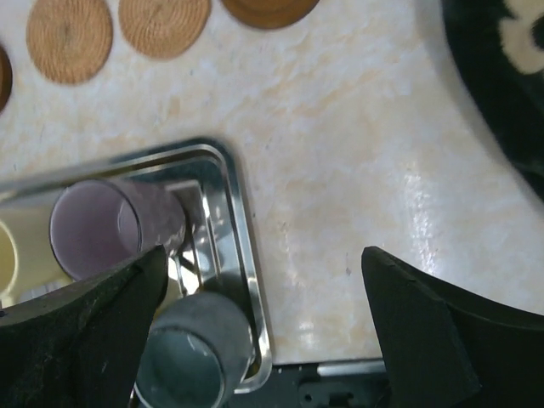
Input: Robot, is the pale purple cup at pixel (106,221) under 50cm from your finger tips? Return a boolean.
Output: true
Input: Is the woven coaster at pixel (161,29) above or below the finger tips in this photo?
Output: above
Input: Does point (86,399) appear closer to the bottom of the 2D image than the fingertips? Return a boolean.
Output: true
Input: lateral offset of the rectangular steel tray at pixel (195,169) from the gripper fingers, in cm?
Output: 7.2cm left
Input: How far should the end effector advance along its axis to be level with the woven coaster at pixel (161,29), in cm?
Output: 26.9cm
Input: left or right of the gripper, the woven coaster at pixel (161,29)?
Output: left
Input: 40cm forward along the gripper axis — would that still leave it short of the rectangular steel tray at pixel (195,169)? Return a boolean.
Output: false
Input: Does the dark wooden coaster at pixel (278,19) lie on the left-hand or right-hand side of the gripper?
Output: right
